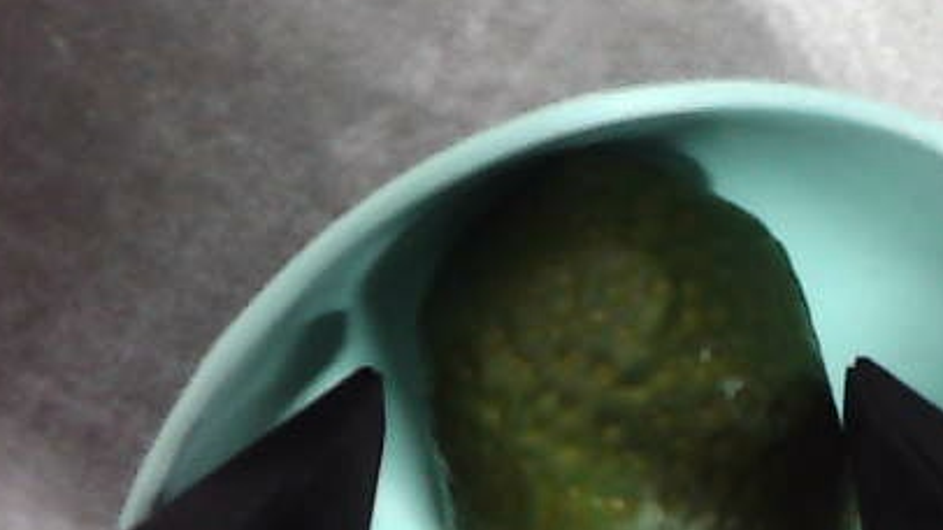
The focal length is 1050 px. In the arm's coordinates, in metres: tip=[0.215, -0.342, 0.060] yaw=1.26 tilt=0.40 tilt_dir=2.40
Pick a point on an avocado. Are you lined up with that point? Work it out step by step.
Avocado: pixel (637, 440)
Where the gripper would land: (627, 394)
Offset right in the image: about -0.002 m
Offset up in the image: about 0.000 m
Image right, in the arm's axes = (cos(yaw), sin(yaw)) = (cos(1.26), sin(1.26)) = (0.306, 0.952)
Image up, in the arm's axes = (-sin(yaw), cos(yaw)) = (-0.952, 0.306)
Move = offset right * image right + offset up * image up = -0.002 * (0.306, 0.952) + 0.000 * (-0.952, 0.306) = (-0.001, -0.002) m
Target = tip + move = (0.215, -0.342) + (-0.001, -0.002) = (0.214, -0.344) m
Length of the move = sqrt((-0.001)^2 + (-0.002)^2) = 0.002 m
Lined up (within 0.02 m)? 0.002 < 0.02, so yes
